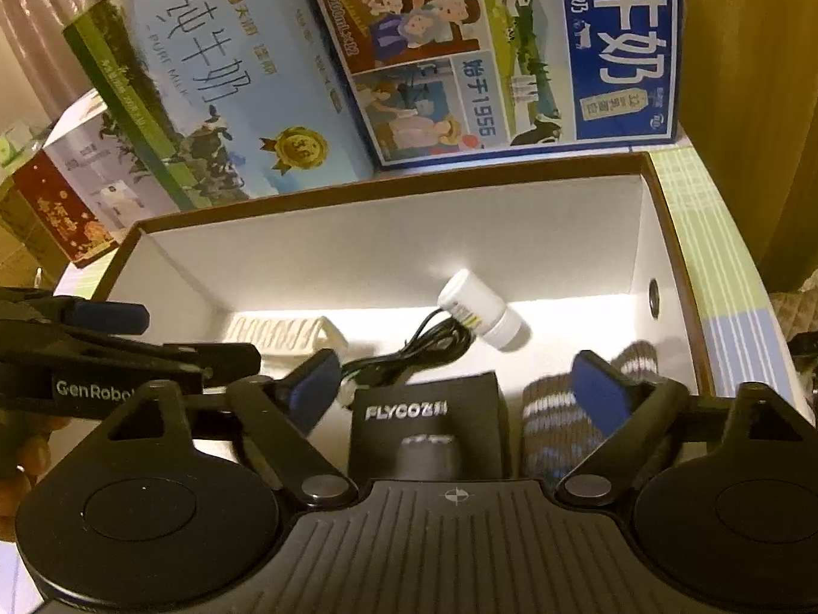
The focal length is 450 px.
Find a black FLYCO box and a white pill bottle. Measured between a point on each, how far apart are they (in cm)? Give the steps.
Black FLYCO box: at (424, 424), depth ≈ 21.2 cm
White pill bottle: at (484, 307), depth ≈ 26.0 cm
Gap in the image plane ≈ 6.2 cm
Depth gap = 26.0 − 21.2 = 4.8 cm
Straight-line distance = √(gap in the image plane² + depth gap²) = √(6.2² + 4.8²) = 7.8 cm
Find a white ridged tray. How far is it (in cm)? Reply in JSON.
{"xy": [276, 332], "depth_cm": 27.0}
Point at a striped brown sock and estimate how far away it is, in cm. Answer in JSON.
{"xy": [544, 422], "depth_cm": 21.6}
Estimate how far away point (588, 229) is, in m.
0.237
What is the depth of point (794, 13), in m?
0.347
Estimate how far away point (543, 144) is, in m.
0.390
